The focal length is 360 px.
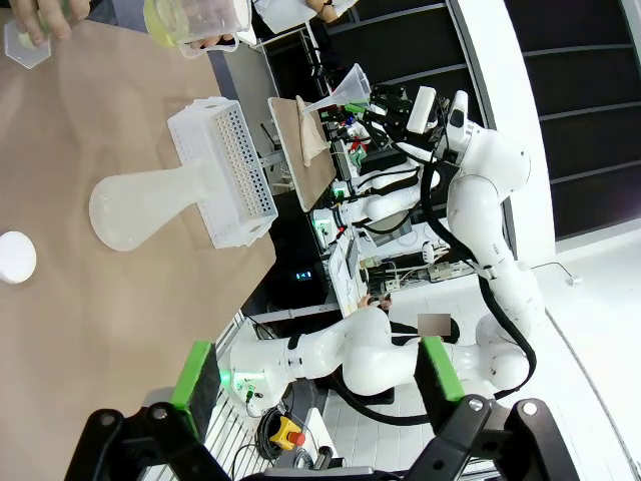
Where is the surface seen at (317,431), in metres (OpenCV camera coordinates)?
(-0.006, 0.645, 1.158)

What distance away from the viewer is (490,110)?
399.4cm

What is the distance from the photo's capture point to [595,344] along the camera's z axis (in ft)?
8.71

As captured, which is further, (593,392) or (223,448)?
(593,392)

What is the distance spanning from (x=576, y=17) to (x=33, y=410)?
229.24 inches

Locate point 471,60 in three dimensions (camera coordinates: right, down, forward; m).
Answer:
(1.915, -2.356, 3.893)

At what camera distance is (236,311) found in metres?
0.71

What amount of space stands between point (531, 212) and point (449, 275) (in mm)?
1424

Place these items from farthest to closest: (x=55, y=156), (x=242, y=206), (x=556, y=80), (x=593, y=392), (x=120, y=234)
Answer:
(x=556, y=80) > (x=593, y=392) > (x=242, y=206) > (x=120, y=234) > (x=55, y=156)

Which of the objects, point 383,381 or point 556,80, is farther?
point 556,80

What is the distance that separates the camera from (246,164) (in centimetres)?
79.9

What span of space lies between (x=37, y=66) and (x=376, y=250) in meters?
2.69

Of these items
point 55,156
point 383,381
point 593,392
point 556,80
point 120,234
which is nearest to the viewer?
point 55,156

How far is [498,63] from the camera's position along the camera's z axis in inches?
147.93

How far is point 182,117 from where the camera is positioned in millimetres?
598

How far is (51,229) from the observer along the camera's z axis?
1.094 feet

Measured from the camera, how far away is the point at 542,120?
391.4cm

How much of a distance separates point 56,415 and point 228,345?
23.87 inches

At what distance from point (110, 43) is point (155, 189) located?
326mm

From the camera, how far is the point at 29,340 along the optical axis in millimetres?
274

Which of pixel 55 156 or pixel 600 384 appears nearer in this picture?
pixel 55 156

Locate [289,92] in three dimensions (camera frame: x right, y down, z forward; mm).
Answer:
(-400, -2062, 4545)

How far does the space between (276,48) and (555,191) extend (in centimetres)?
424.8
